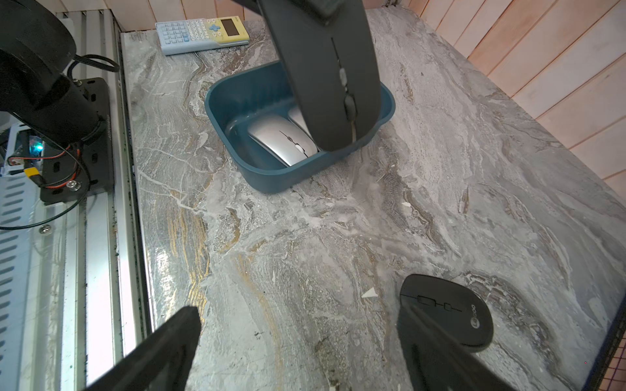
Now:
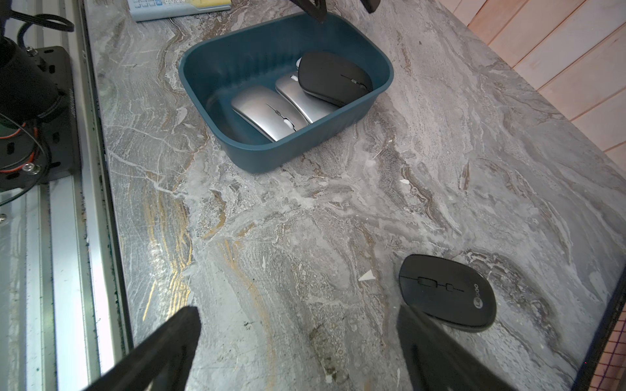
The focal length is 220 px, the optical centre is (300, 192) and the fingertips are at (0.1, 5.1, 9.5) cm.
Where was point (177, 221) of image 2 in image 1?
[196, 235]
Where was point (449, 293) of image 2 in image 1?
[447, 312]
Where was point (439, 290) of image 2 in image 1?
[437, 309]
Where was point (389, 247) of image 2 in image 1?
[391, 267]
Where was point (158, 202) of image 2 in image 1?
[180, 218]
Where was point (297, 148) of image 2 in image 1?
[307, 172]
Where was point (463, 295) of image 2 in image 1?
[461, 315]
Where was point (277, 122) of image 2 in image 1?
[290, 147]
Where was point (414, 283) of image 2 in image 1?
[414, 301]
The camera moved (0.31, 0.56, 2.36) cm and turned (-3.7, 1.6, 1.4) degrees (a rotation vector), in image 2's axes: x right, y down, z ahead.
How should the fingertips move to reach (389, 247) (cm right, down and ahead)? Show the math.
Same point in image 1: (391, 267)
Lens distortion: small
With the camera's turn undone = (391, 267) rotated by (3.7, -1.6, -1.4) degrees = (384, 249)
Disparity in x = 384 - 389 = -5 px, too small to triangulate
Depth ≈ 25.2 cm
Right of the camera ≈ 10.2 cm
Down from the camera ≈ 6.0 cm
Offset = (right, down, depth) - fingertips = (10.2, 6.0, 25.2) - (0.1, 5.1, 9.5) = (10.1, 0.9, 15.7) cm
Between the fingers? no
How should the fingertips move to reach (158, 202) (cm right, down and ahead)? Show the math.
Same point in image 1: (180, 218)
Lens distortion: small
With the camera's turn undone = (180, 218) rotated by (3.7, -1.6, -1.4) degrees = (173, 207)
Disparity in x = 173 - 158 = 15 px
Pixels from centre = 173 - 300 = -127 px
Depth = (focal length × move right - pixels from centre × move ahead) / disparity = (220 × 0.31 - (-127) × 2.36) / 15 = (68.2 - (-299.72)) / 15 = 367.92 / 15 = 24.5 cm
Right of the camera = (x - centre x) × depth / focal length = (158 - 300) × 24.5 / 220 = -15.8 cm
Down from the camera = (y - centre y) × depth / focal length = (202 - 192) × 24.5 / 220 = 1.1 cm
Offset = (right, down, depth) - fingertips = (-15.8, 1.1, 24.5) - (0.1, 5.1, 9.5) = (-15.9, -4.0, 15.0) cm
Between the fingers? no
